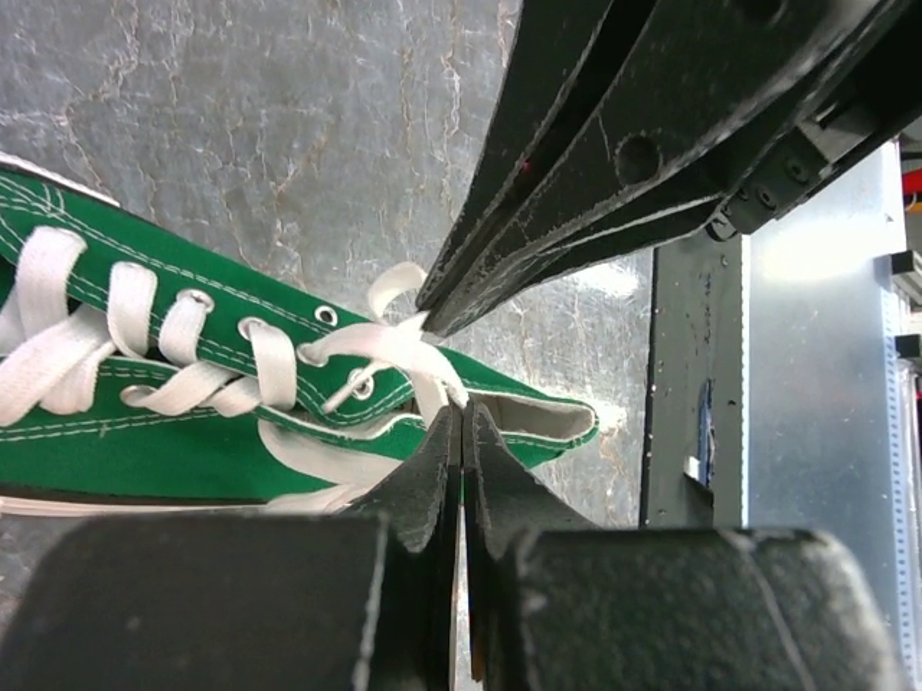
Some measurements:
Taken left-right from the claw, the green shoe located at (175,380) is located 0.073 m to the left.
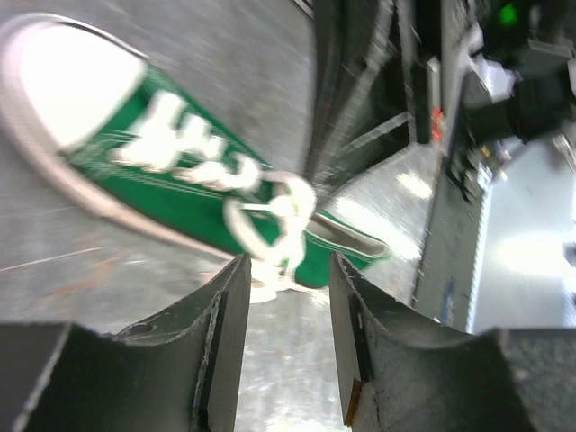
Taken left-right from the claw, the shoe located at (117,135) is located 0.094 m to the left.
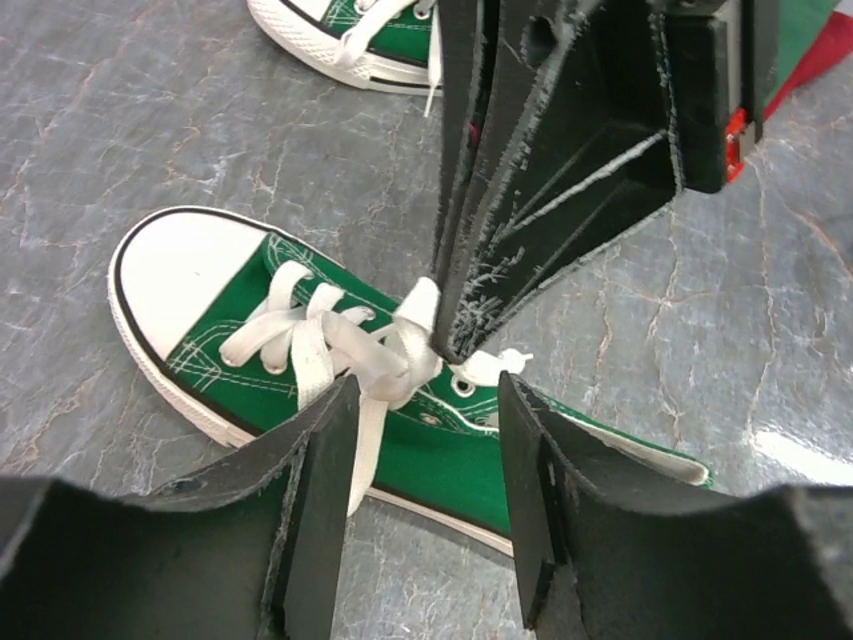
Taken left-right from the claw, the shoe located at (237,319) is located 0.078 m to the left.
